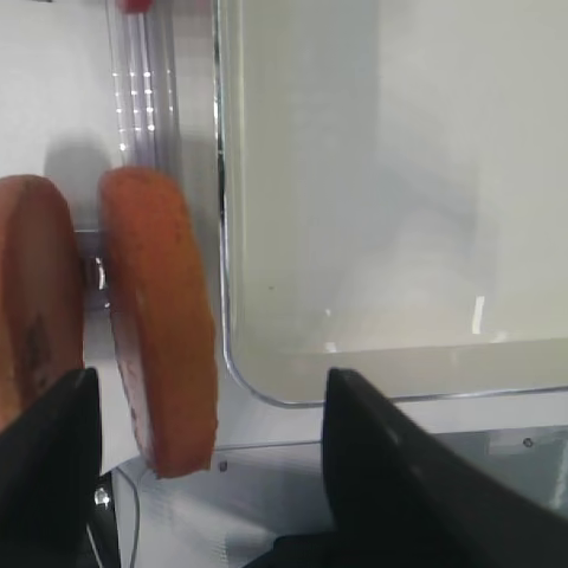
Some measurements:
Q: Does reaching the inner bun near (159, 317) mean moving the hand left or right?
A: left
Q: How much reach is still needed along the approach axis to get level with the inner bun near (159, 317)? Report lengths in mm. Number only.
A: 18
